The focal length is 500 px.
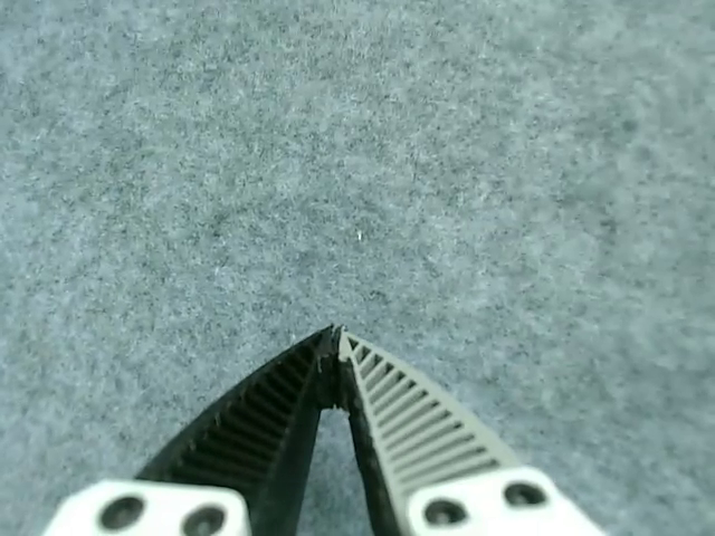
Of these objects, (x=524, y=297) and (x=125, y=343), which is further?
(x=125, y=343)

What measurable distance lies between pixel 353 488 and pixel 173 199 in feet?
0.35

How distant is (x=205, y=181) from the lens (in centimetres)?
16.6

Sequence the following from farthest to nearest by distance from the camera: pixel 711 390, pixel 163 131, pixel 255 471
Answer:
pixel 163 131 → pixel 711 390 → pixel 255 471

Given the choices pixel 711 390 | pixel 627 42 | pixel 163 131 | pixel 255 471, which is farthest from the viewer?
pixel 163 131

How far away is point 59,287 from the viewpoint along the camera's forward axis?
0.17 m

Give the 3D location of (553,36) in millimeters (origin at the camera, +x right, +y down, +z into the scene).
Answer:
(57, -67, 148)

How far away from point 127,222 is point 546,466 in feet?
0.48

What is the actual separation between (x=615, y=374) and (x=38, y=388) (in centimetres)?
17.4

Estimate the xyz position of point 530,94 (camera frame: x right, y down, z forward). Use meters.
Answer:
(0.050, -0.050, 0.146)

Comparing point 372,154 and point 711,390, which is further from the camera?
point 372,154

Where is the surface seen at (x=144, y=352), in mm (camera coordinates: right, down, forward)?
(-67, 27, 159)

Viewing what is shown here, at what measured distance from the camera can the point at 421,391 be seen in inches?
4.01

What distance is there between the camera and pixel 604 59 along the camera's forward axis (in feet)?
0.47

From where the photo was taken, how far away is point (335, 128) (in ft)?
0.52

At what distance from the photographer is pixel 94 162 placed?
0.587ft

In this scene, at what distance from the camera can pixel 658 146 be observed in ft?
0.44

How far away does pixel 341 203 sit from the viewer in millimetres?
153

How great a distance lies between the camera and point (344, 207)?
0.500ft

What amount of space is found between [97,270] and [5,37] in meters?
0.11

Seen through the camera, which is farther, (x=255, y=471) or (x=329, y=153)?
(x=329, y=153)

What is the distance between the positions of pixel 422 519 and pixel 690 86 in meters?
0.13

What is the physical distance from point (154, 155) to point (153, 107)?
1.8cm
